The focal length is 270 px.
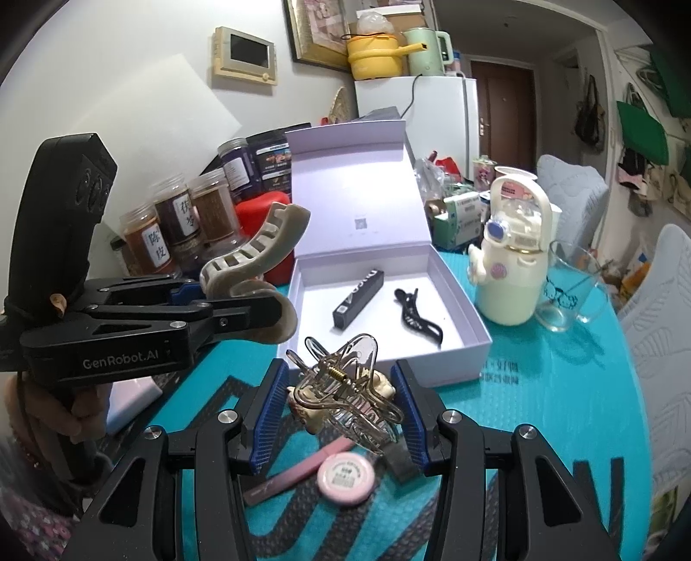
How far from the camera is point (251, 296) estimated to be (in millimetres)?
142

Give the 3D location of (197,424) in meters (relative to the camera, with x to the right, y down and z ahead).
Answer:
(-0.167, 0.152, 0.252)

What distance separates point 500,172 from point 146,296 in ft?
1.74

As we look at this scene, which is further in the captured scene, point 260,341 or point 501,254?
point 501,254

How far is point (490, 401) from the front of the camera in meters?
0.24

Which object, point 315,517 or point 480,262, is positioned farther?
point 480,262

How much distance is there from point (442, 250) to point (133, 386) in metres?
0.58

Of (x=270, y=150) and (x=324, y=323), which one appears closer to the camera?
(x=324, y=323)

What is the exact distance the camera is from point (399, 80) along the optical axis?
787 mm

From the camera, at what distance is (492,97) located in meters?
2.40

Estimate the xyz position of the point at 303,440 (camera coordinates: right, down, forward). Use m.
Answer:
(-0.037, 0.147, 0.236)

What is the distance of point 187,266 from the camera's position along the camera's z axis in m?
0.37

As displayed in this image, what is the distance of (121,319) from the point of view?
88mm

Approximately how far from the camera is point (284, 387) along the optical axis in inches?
4.24

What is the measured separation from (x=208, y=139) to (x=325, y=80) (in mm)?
721

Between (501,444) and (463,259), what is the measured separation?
439 mm

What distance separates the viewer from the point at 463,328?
303 mm

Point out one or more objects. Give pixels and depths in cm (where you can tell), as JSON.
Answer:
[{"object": "cream bottle", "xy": [516, 259], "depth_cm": 25.4}, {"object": "pink stick", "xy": [294, 473], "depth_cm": 19.8}, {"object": "box", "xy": [388, 334], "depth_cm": 33.8}, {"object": "round pink compact", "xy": [344, 480], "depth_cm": 18.2}, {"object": "teal mat", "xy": [562, 389]}, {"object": "black tube", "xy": [359, 298], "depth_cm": 36.8}]
